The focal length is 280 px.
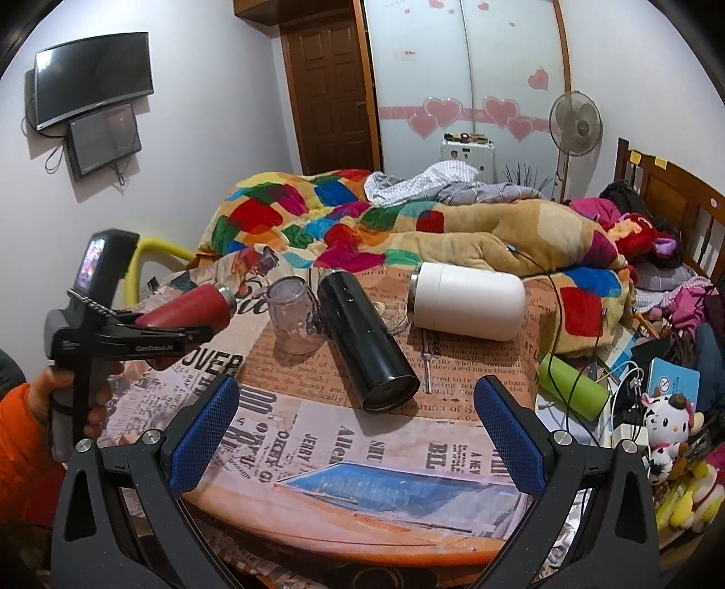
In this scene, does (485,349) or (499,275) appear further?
(485,349)

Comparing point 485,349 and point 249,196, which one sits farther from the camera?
point 249,196

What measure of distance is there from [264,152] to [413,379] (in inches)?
101.85

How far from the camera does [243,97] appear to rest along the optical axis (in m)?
1.755

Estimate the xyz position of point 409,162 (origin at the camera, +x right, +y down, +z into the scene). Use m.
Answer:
(0.435, -1.063, 1.964)

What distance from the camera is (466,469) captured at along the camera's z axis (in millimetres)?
221

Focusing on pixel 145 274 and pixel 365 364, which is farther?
pixel 145 274

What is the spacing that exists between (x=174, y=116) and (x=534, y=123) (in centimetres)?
246.0

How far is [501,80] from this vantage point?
1.335 m

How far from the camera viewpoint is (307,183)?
102.2 cm

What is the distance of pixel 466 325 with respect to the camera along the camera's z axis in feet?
1.021

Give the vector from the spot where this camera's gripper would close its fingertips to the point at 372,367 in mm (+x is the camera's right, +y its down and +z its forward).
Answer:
(18, 29, 139)

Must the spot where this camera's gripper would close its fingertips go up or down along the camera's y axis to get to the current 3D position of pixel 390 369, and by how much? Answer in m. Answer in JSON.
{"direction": "down", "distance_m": 0.030}

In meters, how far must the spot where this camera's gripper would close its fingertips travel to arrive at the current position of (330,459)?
0.180

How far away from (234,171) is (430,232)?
5.915ft

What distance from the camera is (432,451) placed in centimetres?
24.5

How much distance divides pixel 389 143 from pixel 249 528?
2.268m

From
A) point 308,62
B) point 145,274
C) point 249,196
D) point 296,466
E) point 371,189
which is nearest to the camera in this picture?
point 296,466

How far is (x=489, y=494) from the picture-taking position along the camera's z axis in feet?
0.638

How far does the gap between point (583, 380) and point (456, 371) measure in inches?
11.92

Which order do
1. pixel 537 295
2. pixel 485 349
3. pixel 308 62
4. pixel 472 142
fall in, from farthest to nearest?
pixel 308 62 → pixel 472 142 → pixel 537 295 → pixel 485 349

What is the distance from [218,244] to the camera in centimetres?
82.9

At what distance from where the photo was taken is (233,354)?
0.385 m

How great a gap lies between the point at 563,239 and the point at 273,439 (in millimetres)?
701

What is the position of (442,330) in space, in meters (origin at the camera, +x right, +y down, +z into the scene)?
(0.112, 0.039, 0.341)

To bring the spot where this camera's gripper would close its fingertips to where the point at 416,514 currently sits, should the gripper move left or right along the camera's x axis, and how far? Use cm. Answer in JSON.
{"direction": "right", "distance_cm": 5.7}

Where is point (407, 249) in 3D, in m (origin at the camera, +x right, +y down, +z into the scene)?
(0.138, -0.130, 0.704)
